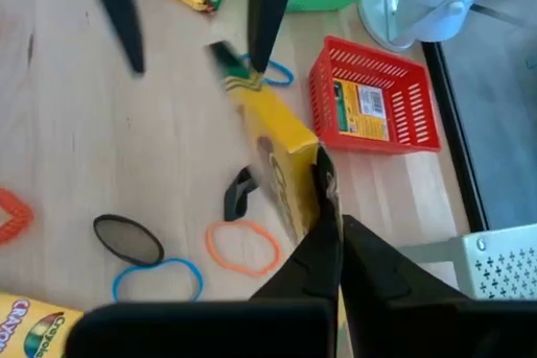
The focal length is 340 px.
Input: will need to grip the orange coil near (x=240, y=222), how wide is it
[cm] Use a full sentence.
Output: For the orange coil near (x=240, y=222), the width is 4.4cm.
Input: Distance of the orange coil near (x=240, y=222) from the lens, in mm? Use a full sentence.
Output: The orange coil near (x=240, y=222) is at a depth of 306mm.
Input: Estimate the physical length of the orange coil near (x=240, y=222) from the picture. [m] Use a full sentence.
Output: The physical length of the orange coil near (x=240, y=222) comes to roughly 0.071m.
